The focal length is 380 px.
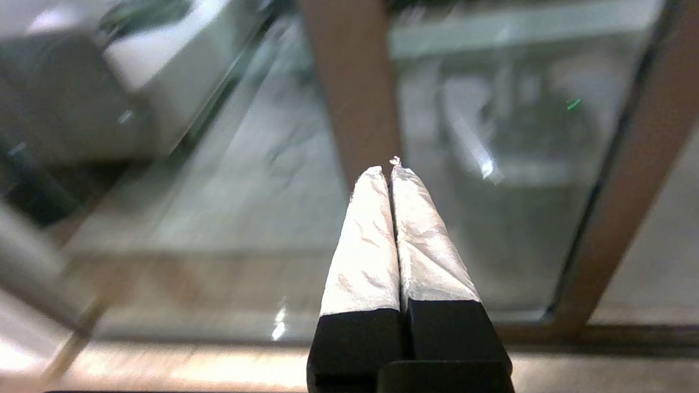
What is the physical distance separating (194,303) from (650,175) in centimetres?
108.3

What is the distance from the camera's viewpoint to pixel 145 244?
0.85 meters

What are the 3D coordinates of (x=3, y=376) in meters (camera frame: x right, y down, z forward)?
(-1.064, 0.554, 1.151)

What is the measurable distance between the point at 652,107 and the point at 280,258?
704mm

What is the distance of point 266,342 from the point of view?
1.08 meters

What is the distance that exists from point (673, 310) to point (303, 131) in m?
1.08

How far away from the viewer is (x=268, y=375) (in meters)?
1.03

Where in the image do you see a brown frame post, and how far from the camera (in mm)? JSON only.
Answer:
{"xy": [353, 86], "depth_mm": 452}

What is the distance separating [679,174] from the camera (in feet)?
1.87

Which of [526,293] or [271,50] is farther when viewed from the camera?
[526,293]

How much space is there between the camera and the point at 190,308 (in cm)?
108.1

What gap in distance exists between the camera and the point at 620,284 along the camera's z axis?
1001mm

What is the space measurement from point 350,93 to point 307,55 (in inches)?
2.96

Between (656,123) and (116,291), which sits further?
(116,291)

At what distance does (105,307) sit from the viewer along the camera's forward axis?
1.16 meters

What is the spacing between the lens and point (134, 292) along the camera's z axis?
1.06 metres

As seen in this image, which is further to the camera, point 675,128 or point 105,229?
point 105,229

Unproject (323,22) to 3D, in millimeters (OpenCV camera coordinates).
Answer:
(-27, -185, 399)
